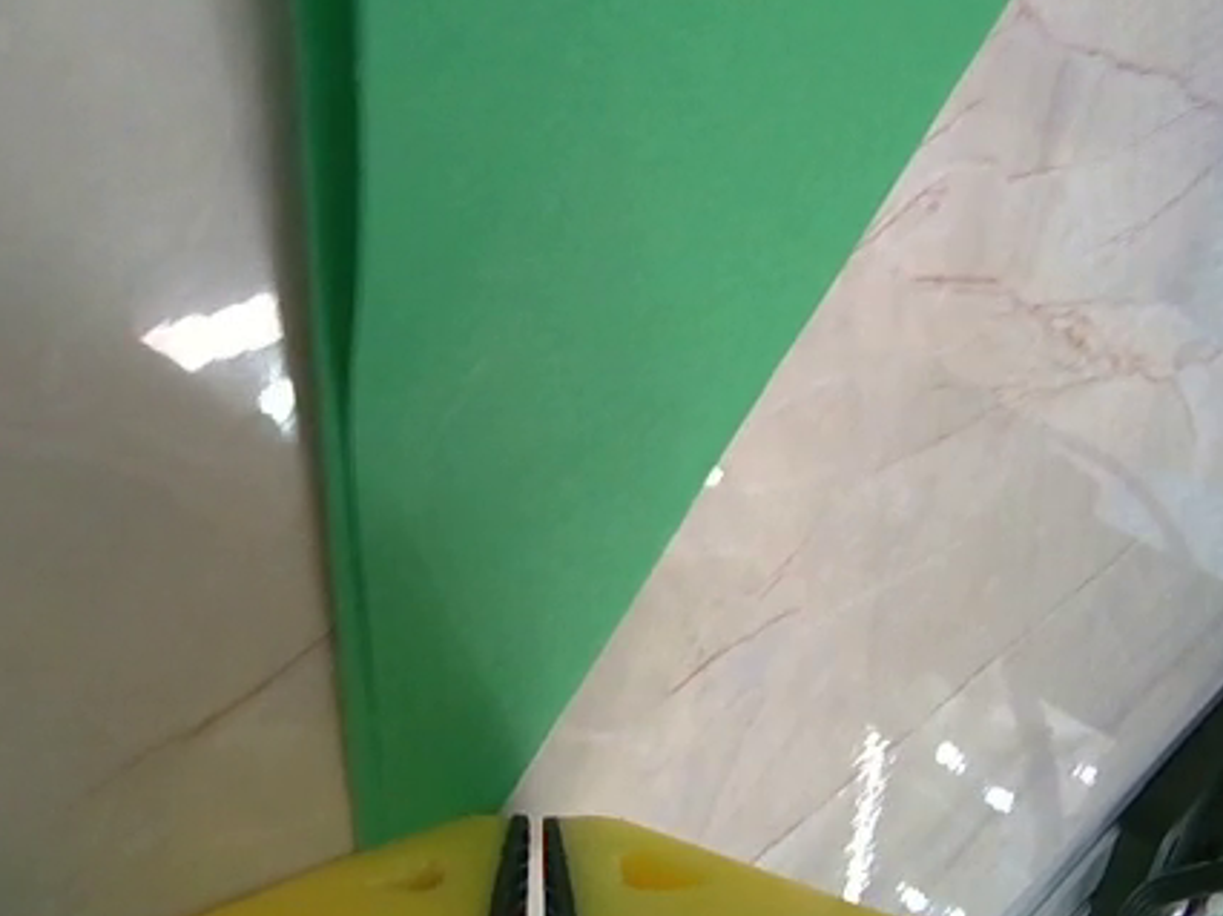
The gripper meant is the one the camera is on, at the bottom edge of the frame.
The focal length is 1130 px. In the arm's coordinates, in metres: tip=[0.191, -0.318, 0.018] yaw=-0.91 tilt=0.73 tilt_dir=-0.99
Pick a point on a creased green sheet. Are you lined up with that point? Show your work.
Creased green sheet: pixel (647, 10)
Spot straight below the gripper: (506, 851)
Gap right in the image ≈ 0.010 m
Gap up in the image ≈ 0.066 m
Image right, in the arm's axes = (cos(yaw), sin(yaw)) = (cos(-0.91), sin(-0.91)) = (0.614, -0.790)
Image up, in the arm's axes = (-sin(yaw), cos(yaw)) = (0.790, 0.614)
Move = gap right * image right + gap up * image up = 0.010 * (0.614, -0.790) + 0.066 * (0.790, 0.614) = (0.058, 0.033) m
Goal = tip + move = (0.191, -0.318) + (0.058, 0.033) = (0.249, -0.285) m
Distance to move = sqrt(0.058^2 + 0.033^2) = 0.067 m
Lined up (within 0.02 m)? 0.067 >= 0.02, so no
